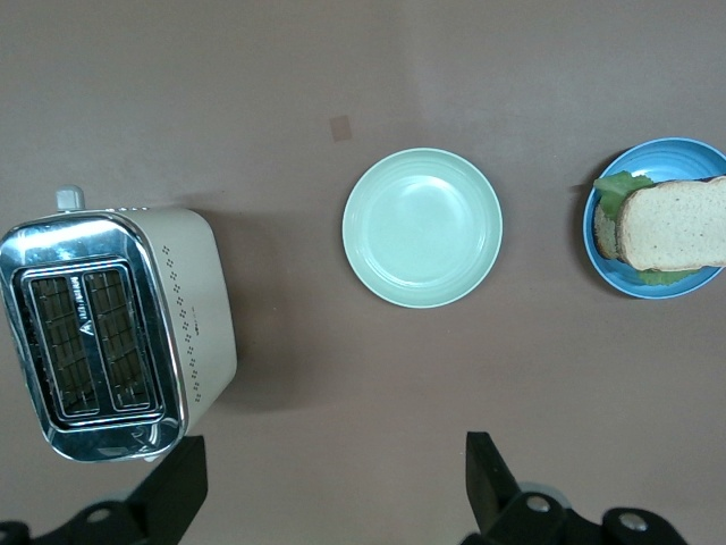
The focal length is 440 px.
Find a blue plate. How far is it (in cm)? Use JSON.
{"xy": [664, 159], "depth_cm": 54.3}
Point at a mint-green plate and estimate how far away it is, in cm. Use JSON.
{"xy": [422, 218], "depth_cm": 56.0}
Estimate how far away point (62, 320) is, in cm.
41.7
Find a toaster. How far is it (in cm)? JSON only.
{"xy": [115, 292], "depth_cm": 43.0}
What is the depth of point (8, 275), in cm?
40.7
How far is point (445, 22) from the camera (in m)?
0.53
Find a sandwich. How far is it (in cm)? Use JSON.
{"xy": [664, 227], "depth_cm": 50.5}
